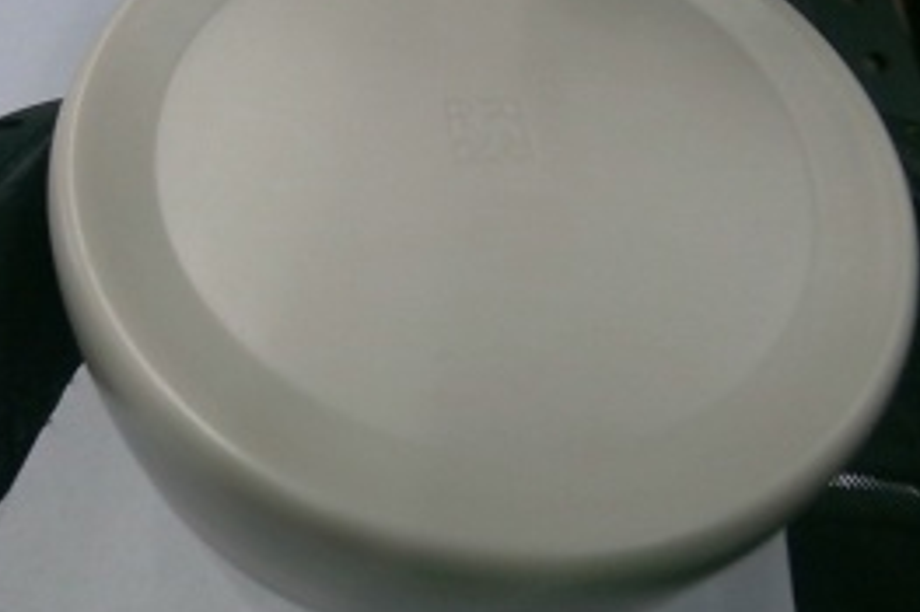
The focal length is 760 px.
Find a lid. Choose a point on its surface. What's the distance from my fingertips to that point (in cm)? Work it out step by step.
Where the fingertips would meet: at (439, 173), depth ≈ 10.8 cm
Lid: at (484, 236), depth ≈ 7.5 cm
Ahead = object depth - fingertip depth = 7.5 - 10.8 = -3.3 cm
Right of the fingertips ≈ 0.3 cm
Down from the fingertips ≈ 0.8 cm
Distance = √(ahead² + right² + down²) = √((-3.3)² + 0.3² + 0.8²) = 3.4 cm
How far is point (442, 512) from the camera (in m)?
0.061
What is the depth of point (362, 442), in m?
0.063
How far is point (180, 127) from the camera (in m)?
0.078
